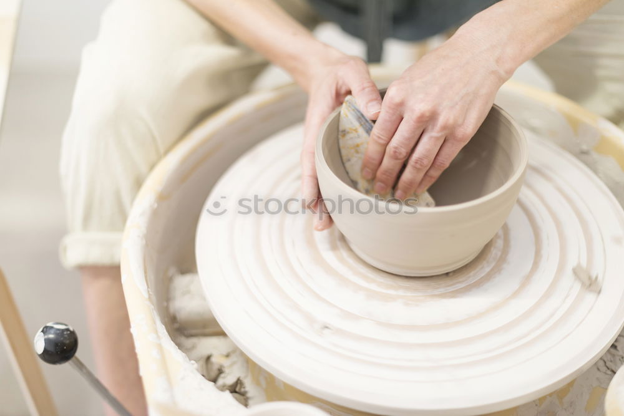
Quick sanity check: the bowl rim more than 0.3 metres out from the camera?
Yes

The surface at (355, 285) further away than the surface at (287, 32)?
No

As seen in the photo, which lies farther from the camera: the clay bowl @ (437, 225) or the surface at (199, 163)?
The surface at (199, 163)

